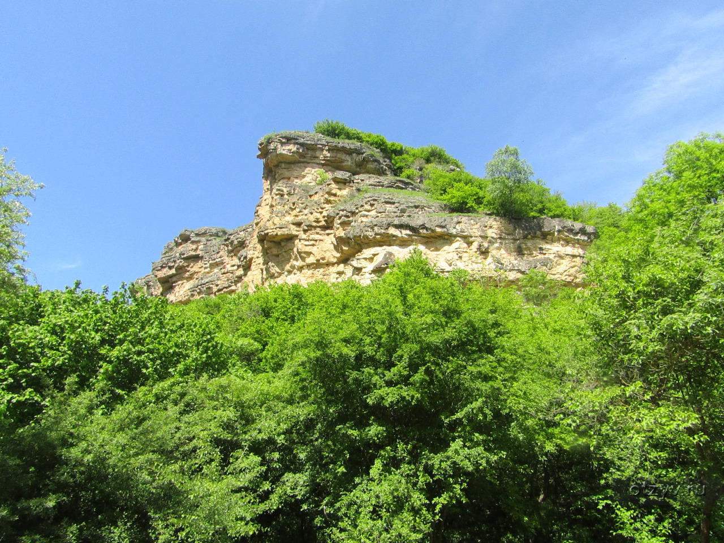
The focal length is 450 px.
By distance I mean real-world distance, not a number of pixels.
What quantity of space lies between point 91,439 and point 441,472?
7657mm

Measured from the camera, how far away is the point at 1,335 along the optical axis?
13664 mm

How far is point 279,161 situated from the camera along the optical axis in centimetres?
3900

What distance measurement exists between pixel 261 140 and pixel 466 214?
20186 mm

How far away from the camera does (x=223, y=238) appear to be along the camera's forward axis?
47062mm

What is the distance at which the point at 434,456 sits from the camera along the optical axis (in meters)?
10.6

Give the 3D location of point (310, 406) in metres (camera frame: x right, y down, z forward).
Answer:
(-1.34, 3.51, 11.61)

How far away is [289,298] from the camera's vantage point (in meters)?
22.9

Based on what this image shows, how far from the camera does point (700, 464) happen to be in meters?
8.82

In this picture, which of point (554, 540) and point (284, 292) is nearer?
point (554, 540)

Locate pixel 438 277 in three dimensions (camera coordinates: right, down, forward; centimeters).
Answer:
(283, 22, 1664)

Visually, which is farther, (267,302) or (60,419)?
(267,302)

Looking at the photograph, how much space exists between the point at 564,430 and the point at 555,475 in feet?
14.6

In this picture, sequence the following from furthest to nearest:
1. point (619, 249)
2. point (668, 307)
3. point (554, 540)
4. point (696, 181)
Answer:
point (696, 181), point (554, 540), point (619, 249), point (668, 307)

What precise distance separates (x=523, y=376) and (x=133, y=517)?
32.4ft

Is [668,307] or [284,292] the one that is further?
[284,292]

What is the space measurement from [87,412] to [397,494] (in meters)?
7.76

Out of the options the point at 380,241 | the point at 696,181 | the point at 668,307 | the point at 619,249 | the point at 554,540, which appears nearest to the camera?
the point at 668,307

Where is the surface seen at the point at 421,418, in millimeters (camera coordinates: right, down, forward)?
(1638, 4067, 12398)

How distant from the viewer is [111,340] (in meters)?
14.8

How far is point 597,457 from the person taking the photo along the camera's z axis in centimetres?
1223

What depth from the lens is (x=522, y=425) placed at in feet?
36.6

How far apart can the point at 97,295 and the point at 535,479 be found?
17.4 meters
